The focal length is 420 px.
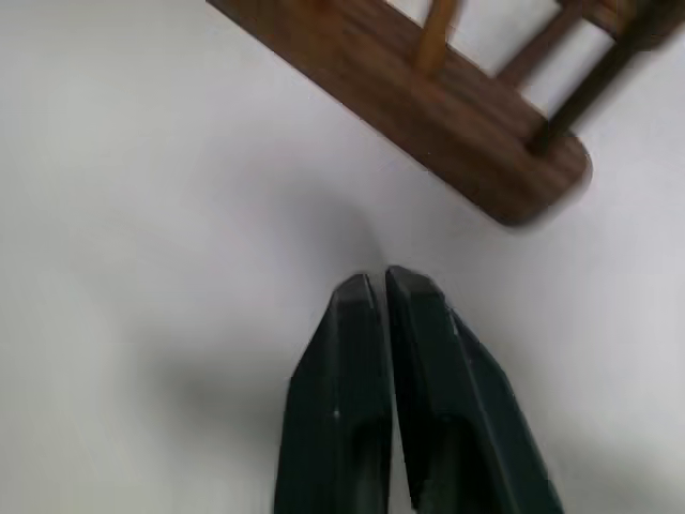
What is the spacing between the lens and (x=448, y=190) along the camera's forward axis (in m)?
0.12

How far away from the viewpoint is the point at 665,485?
9.4cm

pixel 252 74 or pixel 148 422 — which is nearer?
pixel 148 422

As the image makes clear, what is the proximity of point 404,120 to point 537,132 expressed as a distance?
0.114ft

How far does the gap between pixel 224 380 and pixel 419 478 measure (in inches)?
1.85

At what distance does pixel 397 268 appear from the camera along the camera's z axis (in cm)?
9.4

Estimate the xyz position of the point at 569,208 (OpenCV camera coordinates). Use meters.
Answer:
(0.065, -0.013, 0.117)

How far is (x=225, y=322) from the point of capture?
0.327 ft

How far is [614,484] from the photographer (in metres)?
0.09

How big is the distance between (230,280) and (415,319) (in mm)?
52

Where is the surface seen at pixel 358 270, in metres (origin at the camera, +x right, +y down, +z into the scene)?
(0.005, 0.003, 0.106)

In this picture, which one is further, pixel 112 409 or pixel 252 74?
pixel 252 74

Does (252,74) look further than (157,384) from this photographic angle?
Yes

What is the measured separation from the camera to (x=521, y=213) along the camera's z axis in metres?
0.11

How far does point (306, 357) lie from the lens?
6.8 cm

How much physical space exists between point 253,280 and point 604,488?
0.09m

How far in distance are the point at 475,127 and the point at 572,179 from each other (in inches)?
1.09

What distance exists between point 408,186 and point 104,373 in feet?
0.29

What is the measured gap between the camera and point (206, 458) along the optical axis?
84 millimetres

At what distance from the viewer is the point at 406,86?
0.11 metres

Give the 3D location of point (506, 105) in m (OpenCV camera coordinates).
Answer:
(0.045, -0.040, 0.112)
